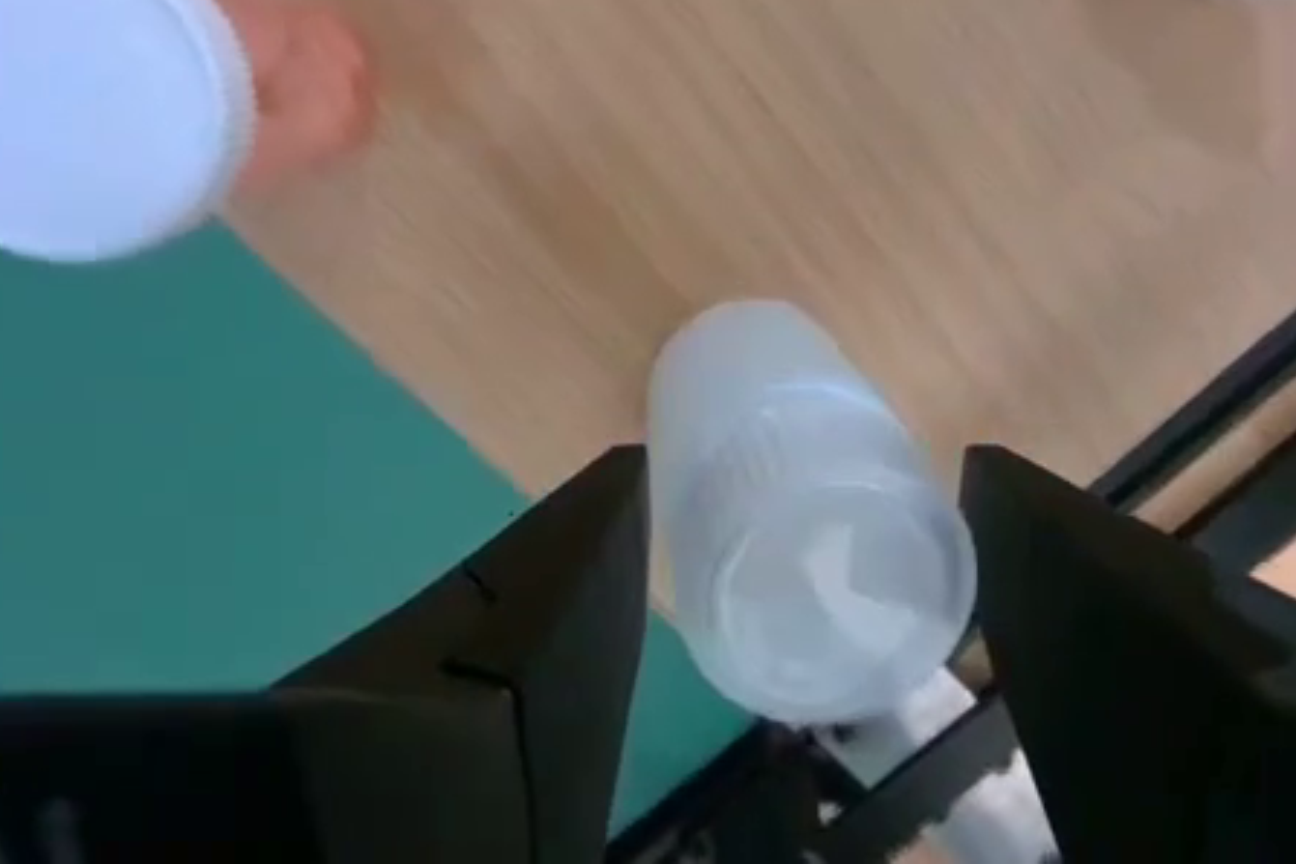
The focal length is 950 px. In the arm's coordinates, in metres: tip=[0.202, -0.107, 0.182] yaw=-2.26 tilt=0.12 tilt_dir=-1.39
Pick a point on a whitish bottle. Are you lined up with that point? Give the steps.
Whitish bottle: pixel (798, 517)
Going straight down, the gripper lands at: (828, 501)
Error right in the image ≈ -0.006 m
Error up in the image ≈ 0.006 m
Image right, in the arm's axes = (cos(yaw), sin(yaw)) = (cos(-2.26), sin(-2.26)) = (-0.636, -0.772)
Image up, in the arm's axes = (-sin(yaw), cos(yaw)) = (0.772, -0.636)
Move = error right × image right + error up × image up = -0.006 × (-0.636, -0.772) + 0.006 × (0.772, -0.636) = (0.008, 0.001) m
Target = tip + move = (0.202, -0.107) + (0.008, 0.001) = (0.210, -0.106) m
Distance to move = √(0.008² + 0.001²) = 0.008 m
Lined up (within 0.02 m)? 0.008 < 0.02, so yes
